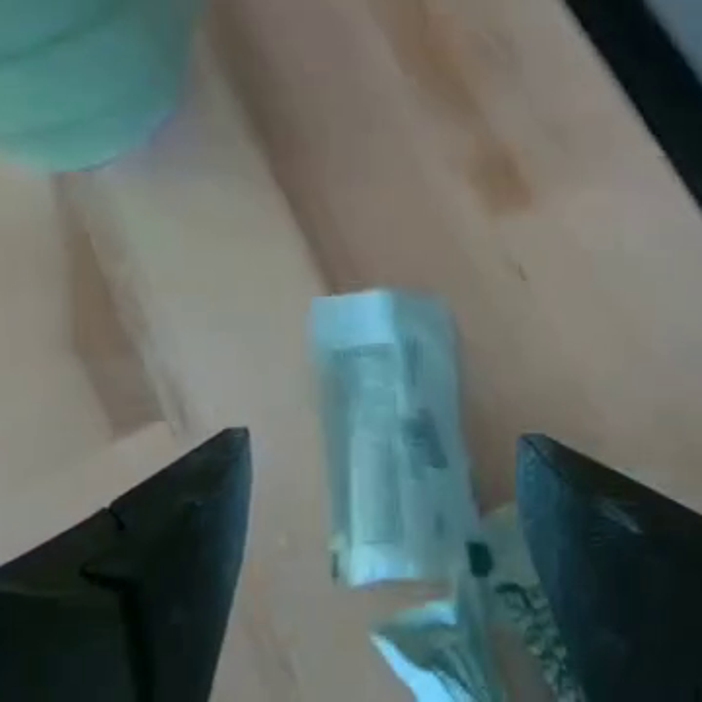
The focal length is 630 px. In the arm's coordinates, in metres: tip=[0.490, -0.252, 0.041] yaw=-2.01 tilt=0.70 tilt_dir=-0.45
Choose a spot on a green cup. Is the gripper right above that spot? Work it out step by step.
Green cup: pixel (43, 78)
Going straight down, the gripper lands at: (384, 487)
Error right in the image ≈ -0.064 m
Error up in the image ≈ 0.067 m
Image right, in the arm's axes = (cos(yaw), sin(yaw)) = (cos(-2.01), sin(-2.01)) = (-0.425, -0.905)
Image up, in the arm's axes = (-sin(yaw), cos(yaw)) = (0.905, -0.425)
Move = error right × image right + error up × image up = -0.064 × (-0.425, -0.905) + 0.067 × (0.905, -0.425) = (0.088, 0.029) m
Goal = tip + move = (0.490, -0.252) + (0.088, 0.029) = (0.578, -0.223) m
Length of the move = √(0.088² + 0.029²) = 0.093 m
Lined up (within 0.02 m)? 0.093 ≥ 0.02, so no
